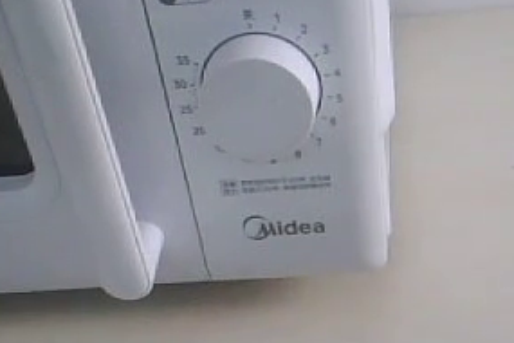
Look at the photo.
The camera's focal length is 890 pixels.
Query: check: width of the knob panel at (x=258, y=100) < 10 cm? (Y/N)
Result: Y
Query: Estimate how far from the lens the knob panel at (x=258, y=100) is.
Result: Close to 33.5 cm.
